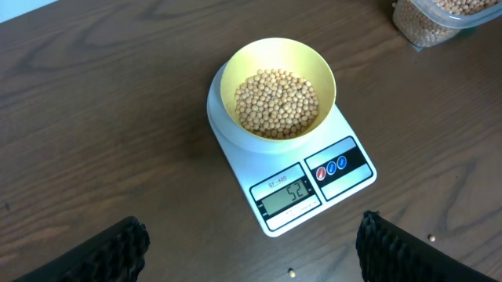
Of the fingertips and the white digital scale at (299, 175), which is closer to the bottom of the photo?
The fingertips are closer to the bottom edge than the white digital scale at (299, 175).
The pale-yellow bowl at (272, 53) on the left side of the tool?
No.
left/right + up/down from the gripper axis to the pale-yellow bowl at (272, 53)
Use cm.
Shift 2.3 cm right and 3.4 cm up.
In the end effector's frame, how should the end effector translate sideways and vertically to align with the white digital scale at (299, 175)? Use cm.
You'd move 5.4 cm right and 9.4 cm down.
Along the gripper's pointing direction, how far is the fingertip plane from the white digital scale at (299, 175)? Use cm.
Around 17.8 cm forward.
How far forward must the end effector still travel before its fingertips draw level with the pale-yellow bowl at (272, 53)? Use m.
0.238 m forward.
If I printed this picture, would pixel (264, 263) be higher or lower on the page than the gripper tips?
In the picture, pixel (264, 263) appears lower than the gripper tips.
